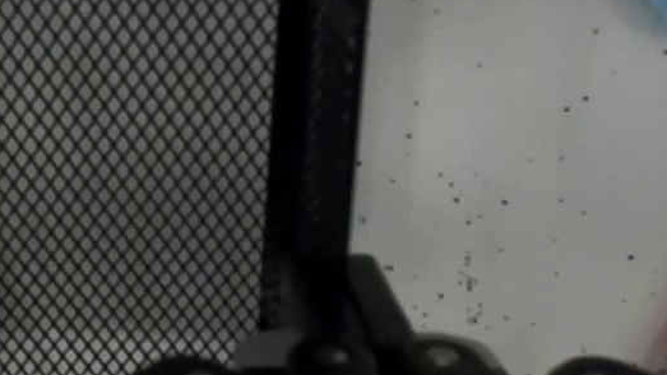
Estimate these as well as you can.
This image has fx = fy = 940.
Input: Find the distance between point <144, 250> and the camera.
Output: approx. 22.3 centimetres
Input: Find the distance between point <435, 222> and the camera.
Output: approx. 23.1 centimetres
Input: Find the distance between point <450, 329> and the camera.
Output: approx. 24.3 centimetres
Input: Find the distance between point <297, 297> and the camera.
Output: approx. 15.7 centimetres
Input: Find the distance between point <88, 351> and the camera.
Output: approx. 23.1 centimetres
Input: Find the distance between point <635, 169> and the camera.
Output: approx. 23.3 centimetres
